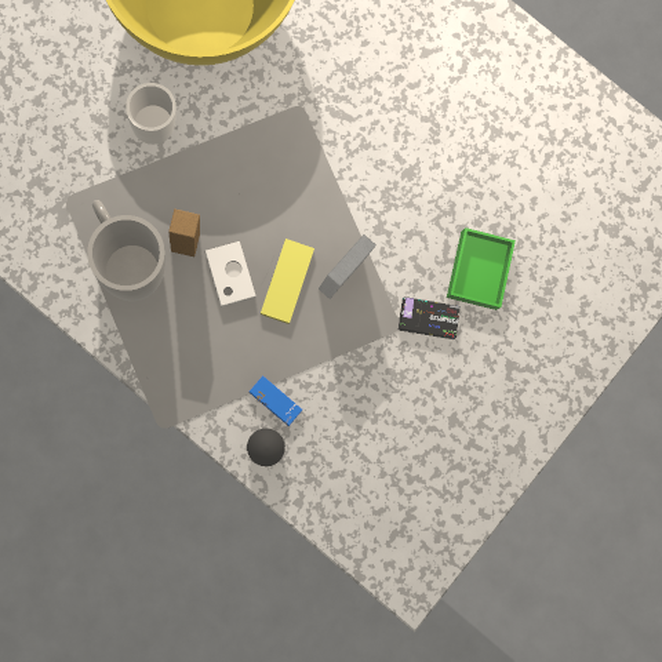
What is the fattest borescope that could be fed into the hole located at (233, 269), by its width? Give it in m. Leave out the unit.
0.018
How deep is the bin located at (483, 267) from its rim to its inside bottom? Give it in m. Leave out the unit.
0.016
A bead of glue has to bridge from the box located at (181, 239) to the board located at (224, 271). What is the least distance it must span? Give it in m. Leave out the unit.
0.010
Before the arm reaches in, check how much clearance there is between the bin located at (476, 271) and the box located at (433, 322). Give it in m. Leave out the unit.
0.008
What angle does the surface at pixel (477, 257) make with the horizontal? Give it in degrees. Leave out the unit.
0
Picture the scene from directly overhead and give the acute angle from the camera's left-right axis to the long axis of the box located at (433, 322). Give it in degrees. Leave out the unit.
9
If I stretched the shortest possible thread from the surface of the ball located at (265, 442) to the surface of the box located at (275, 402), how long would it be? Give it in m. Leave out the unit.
0.015
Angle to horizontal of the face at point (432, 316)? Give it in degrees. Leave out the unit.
0
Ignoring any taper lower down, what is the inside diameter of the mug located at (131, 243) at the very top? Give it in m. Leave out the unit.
0.066
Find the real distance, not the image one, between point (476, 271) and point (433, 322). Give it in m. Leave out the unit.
0.077
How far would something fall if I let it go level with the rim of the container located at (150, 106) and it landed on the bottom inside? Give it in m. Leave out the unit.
0.052
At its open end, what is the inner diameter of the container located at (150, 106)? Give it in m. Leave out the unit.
0.045
